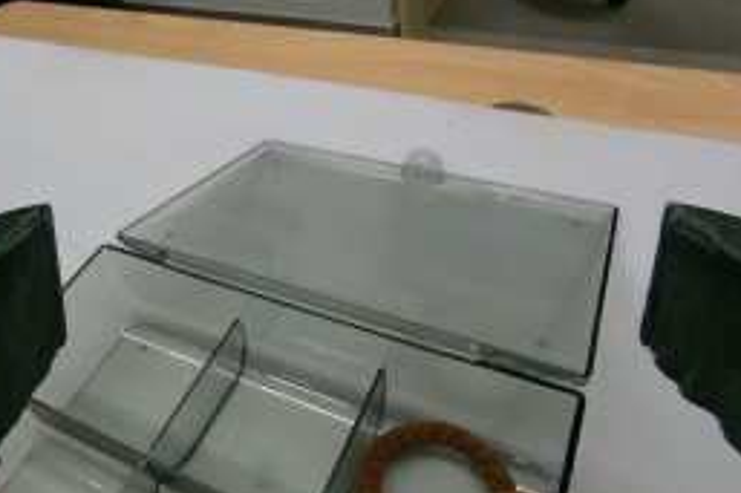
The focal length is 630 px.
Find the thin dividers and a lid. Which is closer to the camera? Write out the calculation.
Thin dividers: pixel (211, 393), depth ≈ 23.2 cm
Lid: pixel (379, 252), depth ≈ 28.5 cm
Comparison: 23.2 < 28.5
Closer: thin dividers
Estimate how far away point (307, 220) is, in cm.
30.8
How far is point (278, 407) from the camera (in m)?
0.234
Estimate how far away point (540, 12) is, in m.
1.623
